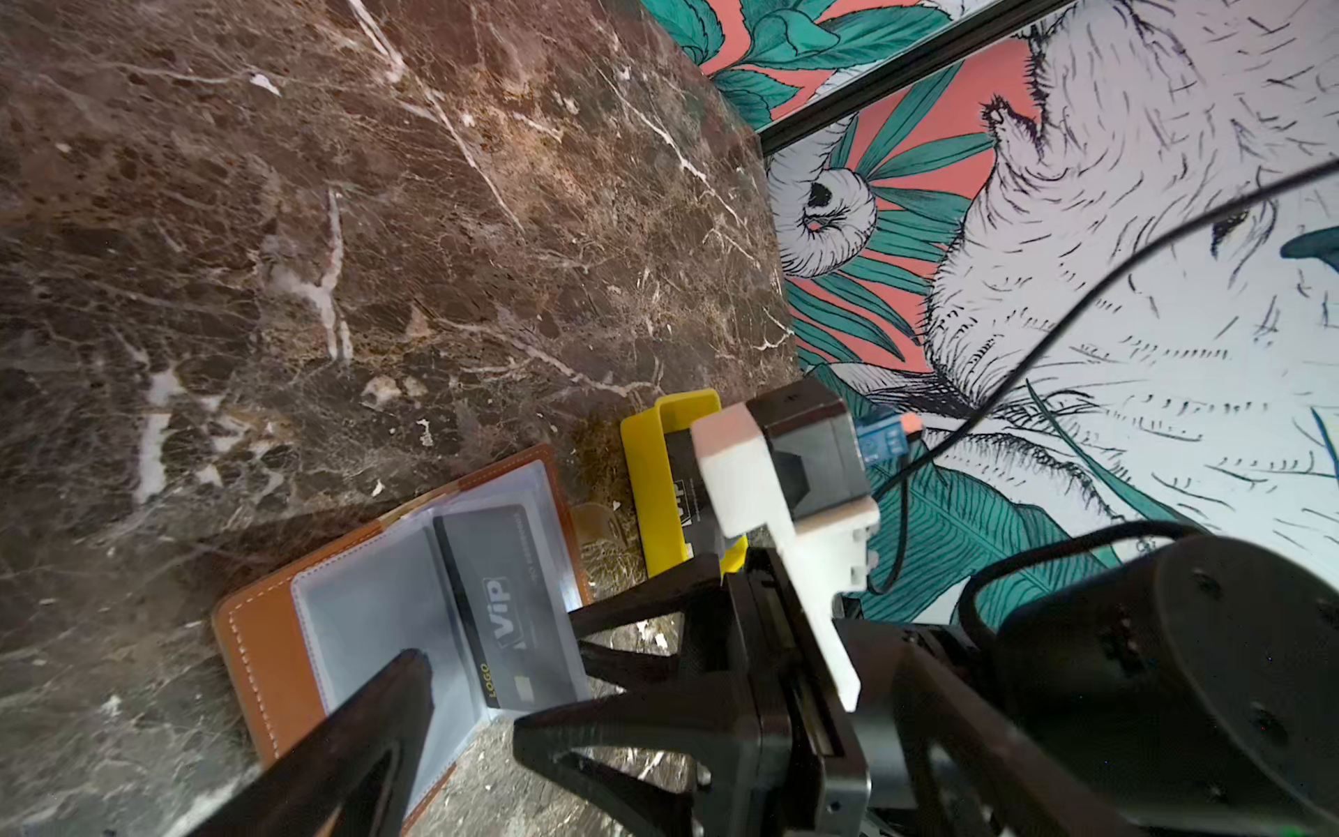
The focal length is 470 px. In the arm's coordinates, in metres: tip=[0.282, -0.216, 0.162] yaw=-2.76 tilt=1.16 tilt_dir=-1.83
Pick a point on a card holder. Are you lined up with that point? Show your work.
Card holder: at (260, 653)
Spot straight below the gripper: (346, 642)
Offset right in the picture ~ -0.026 m
Offset up in the picture ~ 0.000 m
Picture right, in the arm's axes = (cos(yaw), sin(yaw)) = (cos(-2.76), sin(-2.76)) = (-0.928, -0.372)
Picture up, in the arm's axes = (-sin(yaw), cos(yaw)) = (0.372, -0.928)
Move = offset right * picture right + offset up * picture up = -0.026 * (-0.928, -0.372) + 0.000 * (0.372, -0.928) = (0.024, 0.010) m
New position = tip + move = (0.282, -0.216) + (0.024, 0.010) = (0.306, -0.206) m
Length of the move = sqrt(0.024**2 + 0.010**2) = 0.026 m
Lined up (within 0.02 m)? 0.026 >= 0.02, so no
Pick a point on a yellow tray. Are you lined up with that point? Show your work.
Yellow tray: at (653, 478)
Spot straight below the gripper: (346, 642)
Offset right in the picture ~ 0.164 m
Offset up in the picture ~ 0.082 m
Picture right, in the arm's axes = (cos(yaw), sin(yaw)) = (cos(-2.76), sin(-2.76)) = (-0.928, -0.372)
Picture up, in the arm's axes = (-sin(yaw), cos(yaw)) = (0.372, -0.928)
Move = offset right * picture right + offset up * picture up = 0.164 * (-0.928, -0.372) + 0.082 * (0.372, -0.928) = (-0.122, -0.137) m
New position = tip + move = (0.282, -0.216) + (-0.122, -0.137) = (0.160, -0.353) m
Length of the move = sqrt((-0.122)**2 + (-0.137)**2) = 0.183 m
Lined up (within 0.02 m)? 0.183 >= 0.02, so no
